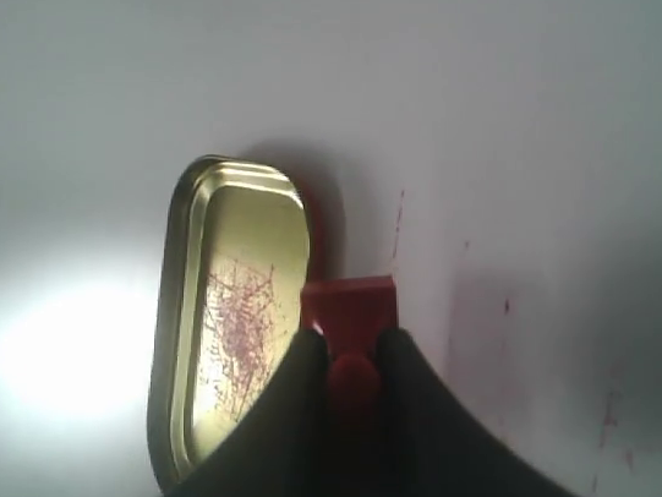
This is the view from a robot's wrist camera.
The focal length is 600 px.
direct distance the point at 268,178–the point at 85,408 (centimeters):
16.1
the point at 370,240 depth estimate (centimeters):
16.9
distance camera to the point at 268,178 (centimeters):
19.8
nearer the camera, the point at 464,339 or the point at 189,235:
point at 464,339
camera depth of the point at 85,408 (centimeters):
28.6
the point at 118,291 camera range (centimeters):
26.9
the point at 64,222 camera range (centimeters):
31.2
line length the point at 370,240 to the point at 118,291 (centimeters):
14.7
